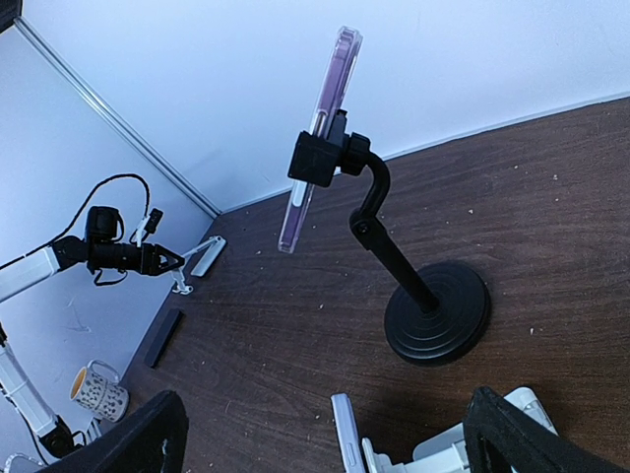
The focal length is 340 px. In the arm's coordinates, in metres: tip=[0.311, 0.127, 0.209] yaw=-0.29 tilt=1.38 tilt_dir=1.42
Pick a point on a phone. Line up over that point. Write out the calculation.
Phone: pixel (348, 38)
Spot straight below the gripper: below the picture
Gap right in the picture ≈ 0.063 m
Gap up in the picture ≈ 0.139 m
Picture right, in the arm's axes = (cos(yaw), sin(yaw)) = (cos(-0.29), sin(-0.29)) = (0.958, -0.286)
Picture up, in the arm's axes = (-sin(yaw), cos(yaw)) = (0.286, 0.958)
Move = gap right × picture right + gap up × picture up = 0.063 × (0.958, -0.286) + 0.139 × (0.286, 0.958) = (0.100, 0.115) m
New position = tip + move = (0.311, 0.127) + (0.100, 0.115) = (0.411, 0.242) m
Length of the move = √(0.100² + 0.115²) = 0.152 m
Lined up to begin with (within 0.02 m)? 0.152 ≥ 0.02, so no
